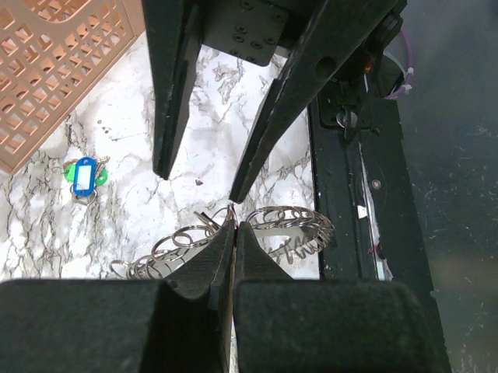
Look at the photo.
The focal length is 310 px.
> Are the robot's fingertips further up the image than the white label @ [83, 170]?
no
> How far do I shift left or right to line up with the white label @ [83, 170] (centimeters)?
18.8 cm left
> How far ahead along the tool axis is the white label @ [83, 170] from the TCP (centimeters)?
16.2 cm
